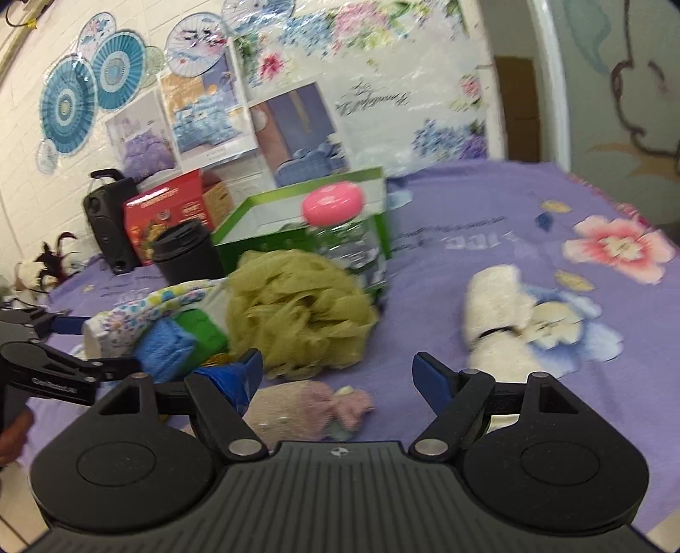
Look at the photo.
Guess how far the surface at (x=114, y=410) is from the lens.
Roughly 6.1cm.
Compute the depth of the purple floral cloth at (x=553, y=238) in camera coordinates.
Roughly 35.3cm.
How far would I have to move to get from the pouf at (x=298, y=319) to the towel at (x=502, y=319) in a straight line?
Roughly 15.4cm.
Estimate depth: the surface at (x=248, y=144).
Roughly 61.5cm.
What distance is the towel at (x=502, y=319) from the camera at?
Roughly 21.9cm.
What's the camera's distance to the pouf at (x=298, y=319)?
Roughly 22.8cm.
